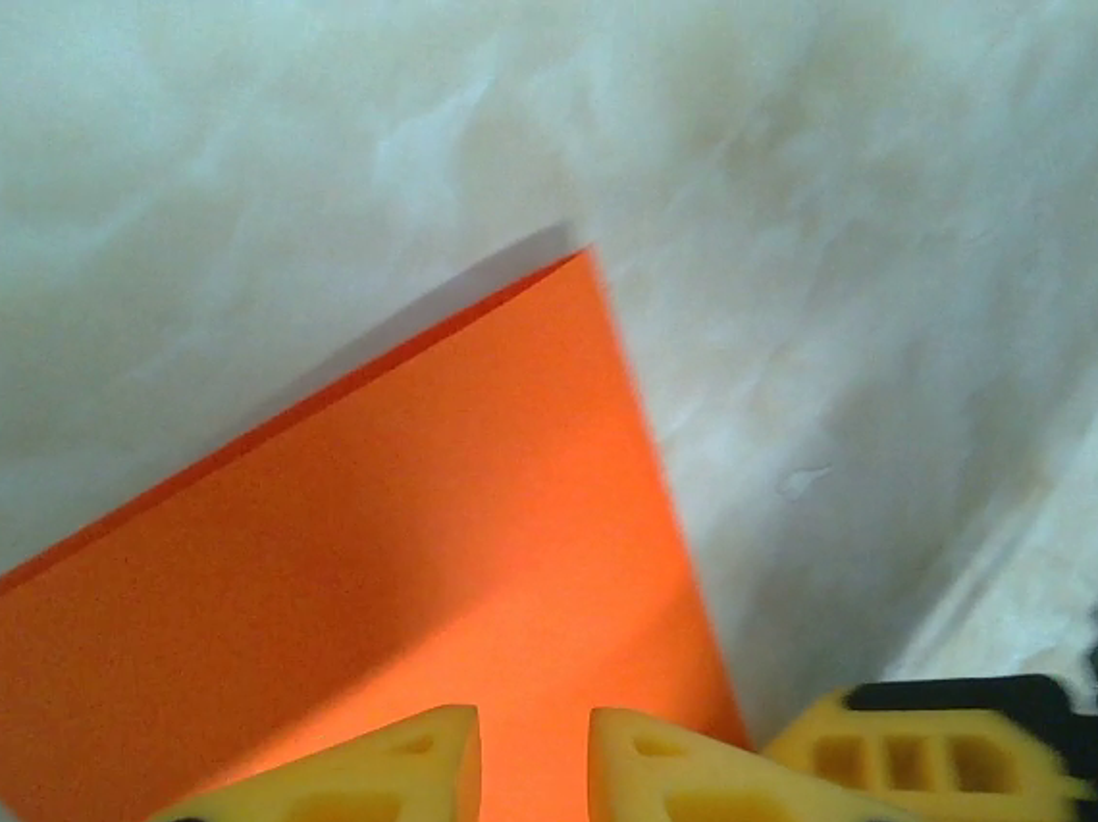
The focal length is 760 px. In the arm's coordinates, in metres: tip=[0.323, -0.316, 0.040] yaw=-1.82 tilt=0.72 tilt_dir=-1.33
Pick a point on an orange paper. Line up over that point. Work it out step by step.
Orange paper: pixel (449, 530)
Where the gripper would land: (439, 683)
Error right in the picture ≈ 0.001 m
Error up in the picture ≈ 0.023 m
Picture right, in the arm's axes = (cos(yaw), sin(yaw)) = (cos(-1.82), sin(-1.82)) = (-0.247, -0.969)
Picture up, in the arm's axes = (-sin(yaw), cos(yaw)) = (0.969, -0.247)
Move = error right × picture right + error up × picture up = 0.001 × (-0.247, -0.969) + 0.023 × (0.969, -0.247) = (0.022, -0.007) m
Goal = tip + move = (0.323, -0.316) + (0.022, -0.007) = (0.345, -0.323) m
Length of the move = √(0.022² + (-0.007)²) = 0.023 m
Already lined up (within 0.02 m)? 0.023 ≥ 0.02, so no
